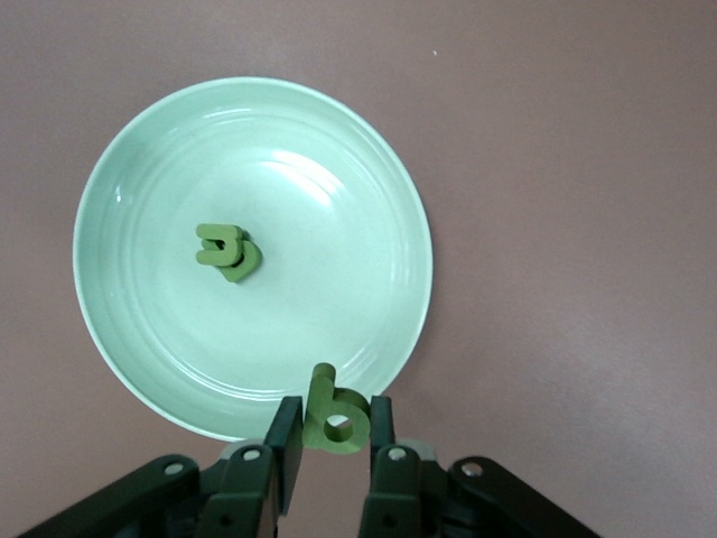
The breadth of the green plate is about 20 cm.
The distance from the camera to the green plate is 25 cm.
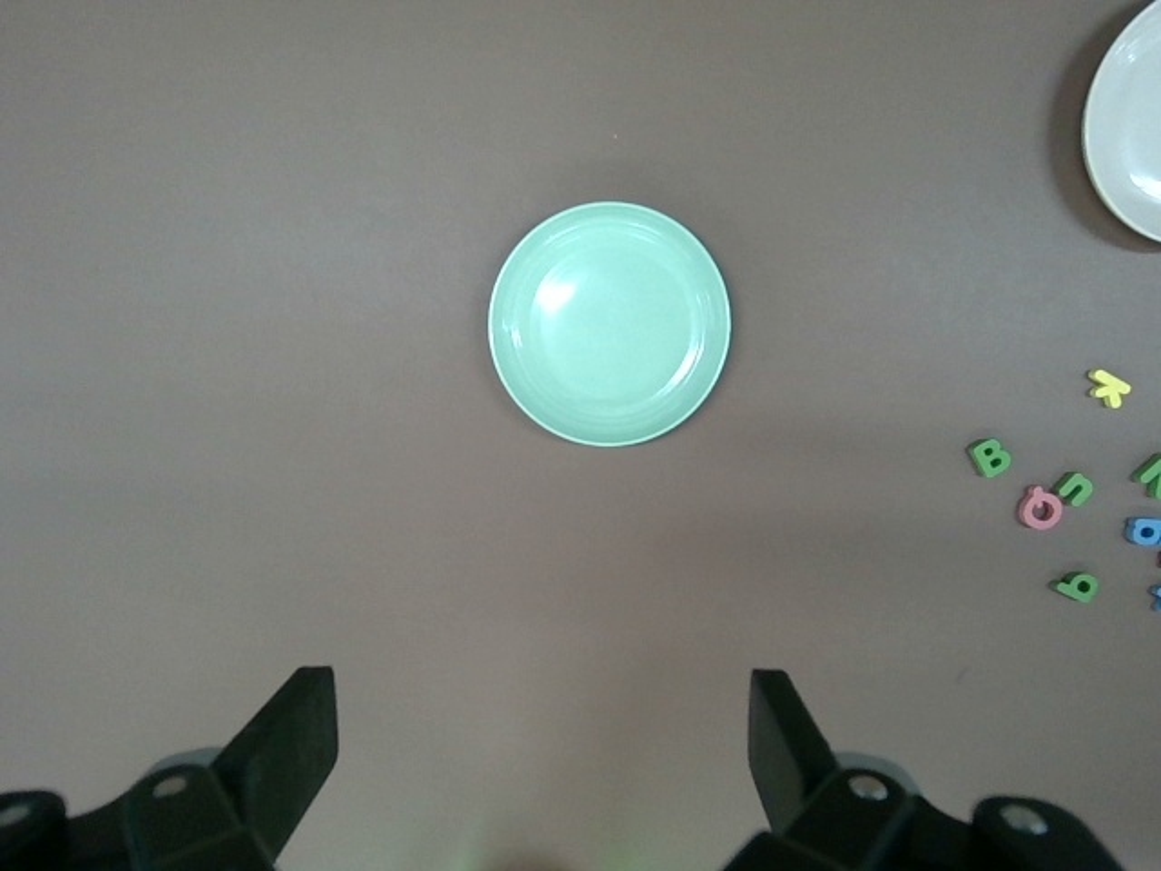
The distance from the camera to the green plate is 60 cm.
